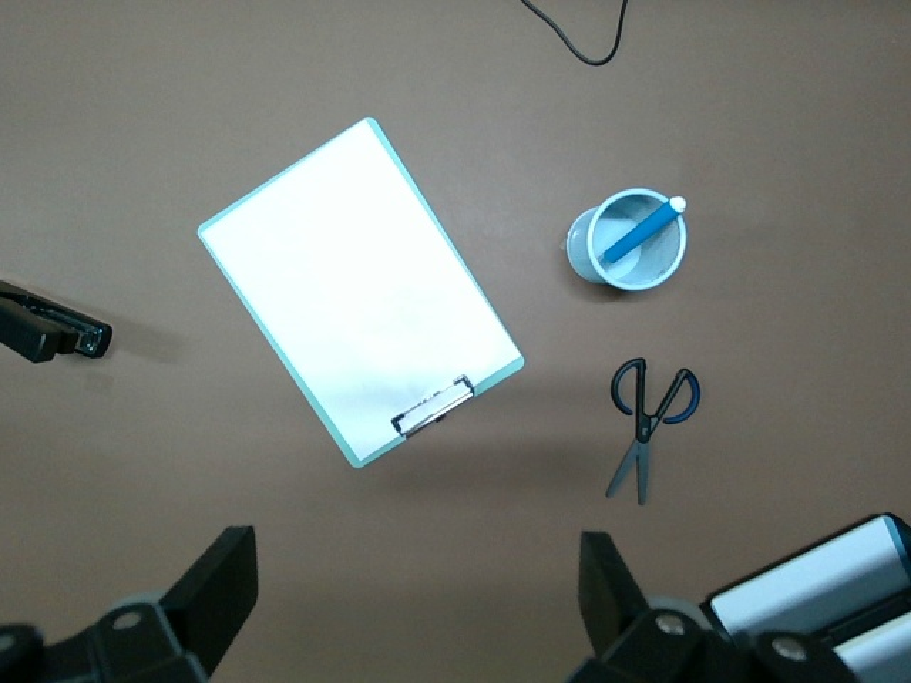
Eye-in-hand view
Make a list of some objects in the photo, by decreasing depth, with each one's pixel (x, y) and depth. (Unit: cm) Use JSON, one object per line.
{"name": "light blue clipboard", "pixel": [340, 261], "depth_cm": 58.3}
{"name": "light blue cup", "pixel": [652, 262], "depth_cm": 53.5}
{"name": "black stapler", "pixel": [34, 326], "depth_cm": 50.6}
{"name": "blue marker", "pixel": [675, 207], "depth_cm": 46.9}

